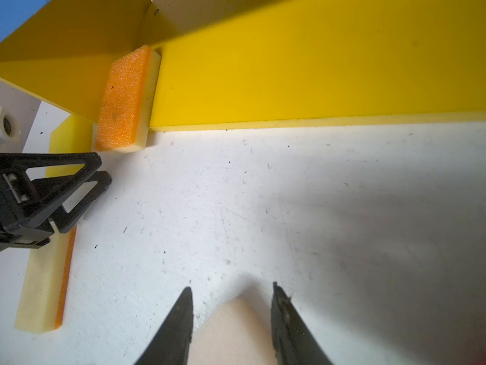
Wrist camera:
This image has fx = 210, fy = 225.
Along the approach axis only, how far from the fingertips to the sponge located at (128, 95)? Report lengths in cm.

18.9 cm.

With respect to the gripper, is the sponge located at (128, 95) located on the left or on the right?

Left.

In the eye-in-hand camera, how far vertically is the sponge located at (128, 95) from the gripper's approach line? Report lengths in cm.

Up by 6.2 cm.

